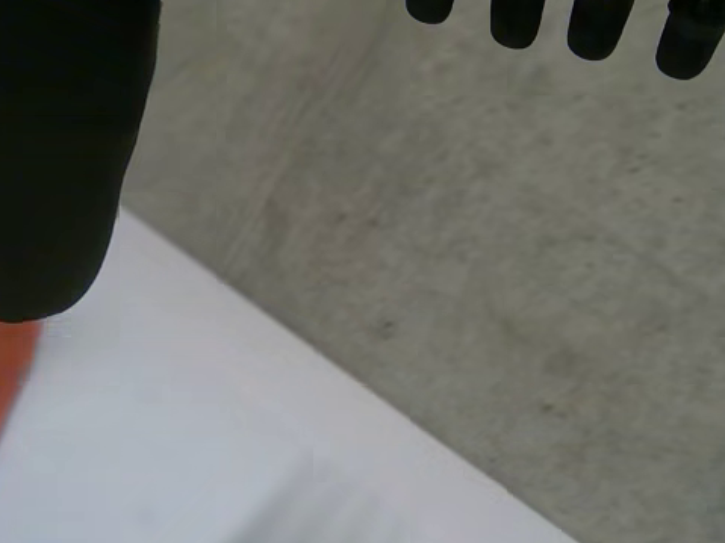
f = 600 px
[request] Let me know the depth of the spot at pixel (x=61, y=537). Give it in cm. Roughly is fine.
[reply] about 34 cm
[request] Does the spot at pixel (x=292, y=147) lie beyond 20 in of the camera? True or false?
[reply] true
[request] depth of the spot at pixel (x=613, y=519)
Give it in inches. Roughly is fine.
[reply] about 25 in
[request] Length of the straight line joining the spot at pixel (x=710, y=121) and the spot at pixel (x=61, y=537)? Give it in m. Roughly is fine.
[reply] about 0.63 m
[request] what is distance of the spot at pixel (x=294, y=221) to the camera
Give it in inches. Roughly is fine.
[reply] about 28 in
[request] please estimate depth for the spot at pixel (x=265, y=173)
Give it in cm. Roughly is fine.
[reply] about 72 cm
